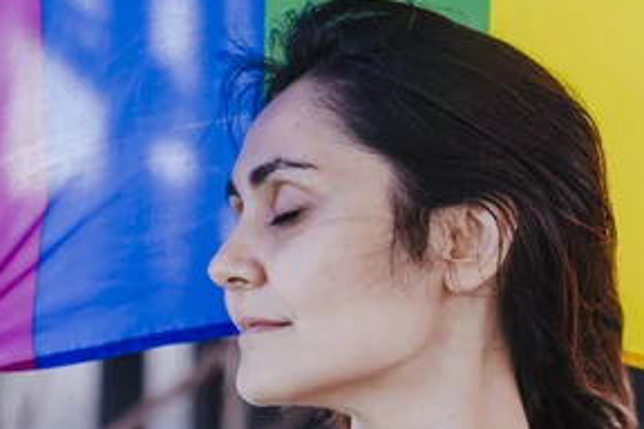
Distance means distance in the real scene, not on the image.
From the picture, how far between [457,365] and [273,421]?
3375mm

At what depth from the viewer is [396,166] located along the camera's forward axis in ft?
5.40

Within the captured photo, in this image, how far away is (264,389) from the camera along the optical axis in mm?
1566

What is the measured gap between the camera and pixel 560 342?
5.80 ft

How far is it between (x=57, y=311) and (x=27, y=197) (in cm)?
13

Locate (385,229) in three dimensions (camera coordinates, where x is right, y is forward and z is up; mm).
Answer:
(63, 1613, -14)

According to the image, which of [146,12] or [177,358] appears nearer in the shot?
[146,12]

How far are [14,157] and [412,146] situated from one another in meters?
0.45

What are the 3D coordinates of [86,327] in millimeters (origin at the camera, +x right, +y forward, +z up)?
(-263, 1820, -126)

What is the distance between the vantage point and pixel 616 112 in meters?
1.87

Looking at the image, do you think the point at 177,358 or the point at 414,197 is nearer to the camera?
the point at 414,197

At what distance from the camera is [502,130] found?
1.68 metres

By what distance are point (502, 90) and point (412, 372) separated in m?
0.31

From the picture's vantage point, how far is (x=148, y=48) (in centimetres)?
183

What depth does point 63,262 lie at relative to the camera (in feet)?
5.93

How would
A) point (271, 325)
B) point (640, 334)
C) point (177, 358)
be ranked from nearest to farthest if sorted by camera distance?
point (271, 325), point (640, 334), point (177, 358)

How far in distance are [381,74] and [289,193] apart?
16cm

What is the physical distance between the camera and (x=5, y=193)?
176 cm

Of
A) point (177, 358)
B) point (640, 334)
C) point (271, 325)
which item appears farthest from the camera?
point (177, 358)

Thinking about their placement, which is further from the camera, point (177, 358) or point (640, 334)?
point (177, 358)

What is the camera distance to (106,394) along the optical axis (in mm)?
4389

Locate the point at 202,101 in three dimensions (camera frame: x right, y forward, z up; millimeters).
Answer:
(-137, 1861, 129)

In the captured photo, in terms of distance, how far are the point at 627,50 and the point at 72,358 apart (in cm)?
72
